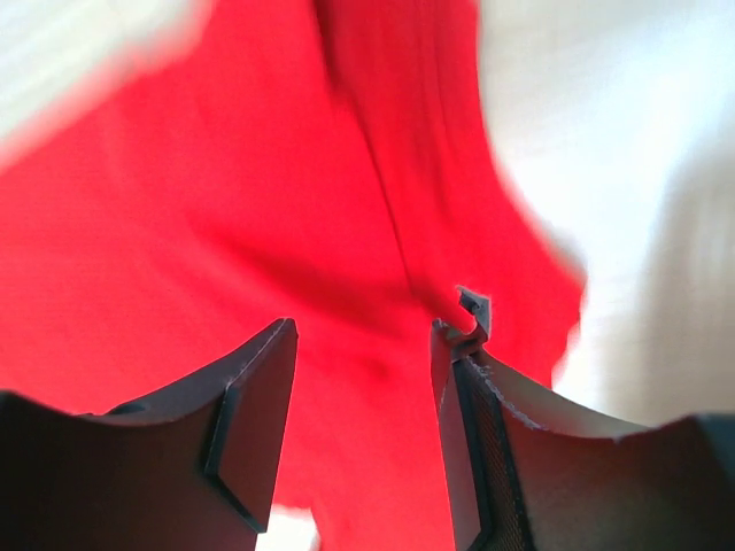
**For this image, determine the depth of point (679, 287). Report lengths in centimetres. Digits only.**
21.7

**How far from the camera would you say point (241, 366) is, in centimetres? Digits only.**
9.8

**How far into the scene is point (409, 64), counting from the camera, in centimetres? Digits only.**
20.9

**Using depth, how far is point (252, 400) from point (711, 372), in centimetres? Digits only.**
24.4

